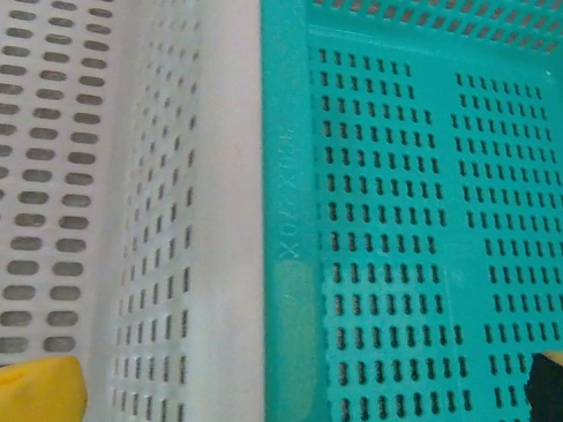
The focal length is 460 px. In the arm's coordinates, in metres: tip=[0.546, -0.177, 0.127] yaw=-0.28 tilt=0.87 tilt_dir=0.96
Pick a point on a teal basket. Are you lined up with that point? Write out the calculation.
Teal basket: pixel (468, 89)
Going straight down, the gripper lands at: (302, 376)
Offset right in the image ≈ 0.142 m
Offset up in the image ≈ 0.164 m
Image right, in the arm's axes = (cos(yaw), sin(yaw)) = (cos(-0.28), sin(-0.28)) = (0.961, -0.276)
Image up, in the arm's axes = (-sin(yaw), cos(yaw)) = (0.276, 0.961)
Move = offset right × image right + offset up × image up = 0.142 × (0.961, -0.276) + 0.164 × (0.276, 0.961) = (0.182, 0.118) m
New position = tip + move = (0.546, -0.177) + (0.182, 0.118) = (0.728, -0.059) m
Length of the move = √(0.182² + 0.118²) = 0.217 m
Lined up (within 0.02 m)? 0.217 ≥ 0.02, so no
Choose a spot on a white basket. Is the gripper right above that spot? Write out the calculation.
White basket: pixel (99, 189)
Going straight down, the gripper lands at: (302, 376)
Offset right in the image ≈ -0.056 m
Offset up in the image ≈ 0.074 m
Image right, in the arm's axes = (cos(yaw), sin(yaw)) = (cos(-0.28), sin(-0.28)) = (0.961, -0.276)
Image up, in the arm's axes = (-sin(yaw), cos(yaw)) = (0.276, 0.961)
Move = offset right × image right + offset up × image up = -0.056 × (0.961, -0.276) + 0.074 × (0.276, 0.961) = (-0.033, 0.087) m
New position = tip + move = (0.546, -0.177) + (-0.033, 0.087) = (0.513, -0.090) m
Length of the move = √((-0.033)² + 0.087²) = 0.093 m
Lined up (within 0.02 m)? 0.093 ≥ 0.02, so no
